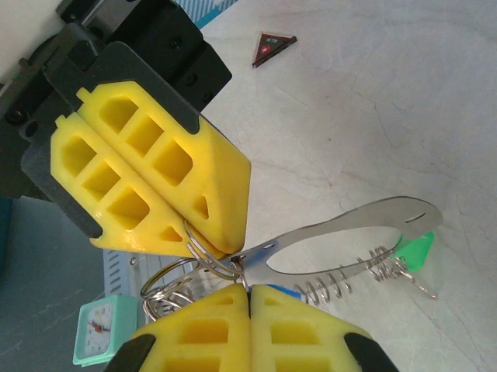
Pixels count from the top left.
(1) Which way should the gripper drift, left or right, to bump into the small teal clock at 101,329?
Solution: left
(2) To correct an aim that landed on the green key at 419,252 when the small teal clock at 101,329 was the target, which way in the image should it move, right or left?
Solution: left
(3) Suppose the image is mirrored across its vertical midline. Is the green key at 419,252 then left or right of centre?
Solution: left
